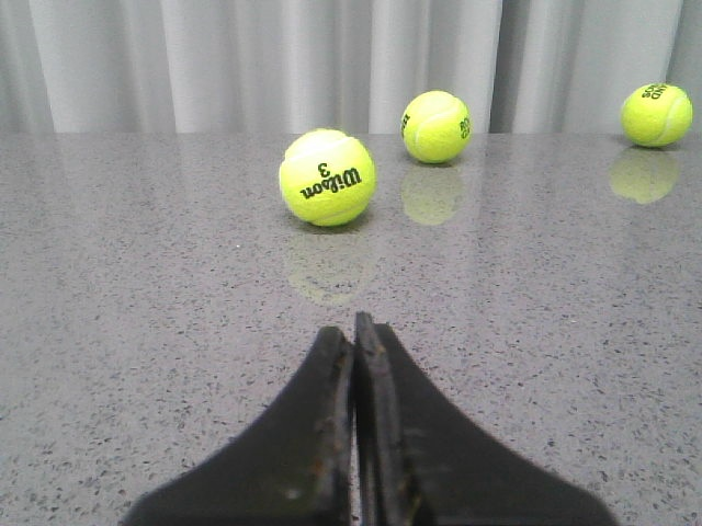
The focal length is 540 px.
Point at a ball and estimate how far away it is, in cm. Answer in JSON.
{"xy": [327, 169], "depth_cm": 34.9}
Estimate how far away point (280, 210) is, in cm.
41.1
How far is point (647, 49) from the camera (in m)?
0.60
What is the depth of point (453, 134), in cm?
48.5
